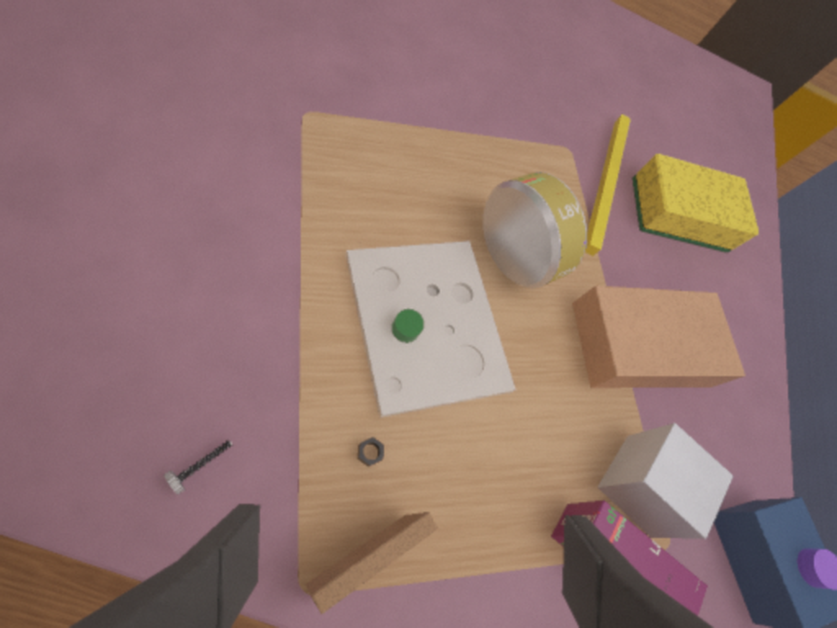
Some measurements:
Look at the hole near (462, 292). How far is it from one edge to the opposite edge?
About 18 mm
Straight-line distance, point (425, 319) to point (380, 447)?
About 100 mm
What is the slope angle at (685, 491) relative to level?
About 0°
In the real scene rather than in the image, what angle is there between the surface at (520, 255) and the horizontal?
About 90°
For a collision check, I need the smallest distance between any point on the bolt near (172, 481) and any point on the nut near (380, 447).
About 77 mm
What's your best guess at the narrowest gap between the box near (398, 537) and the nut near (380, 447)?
About 37 mm
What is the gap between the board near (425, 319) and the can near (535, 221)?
About 13 mm
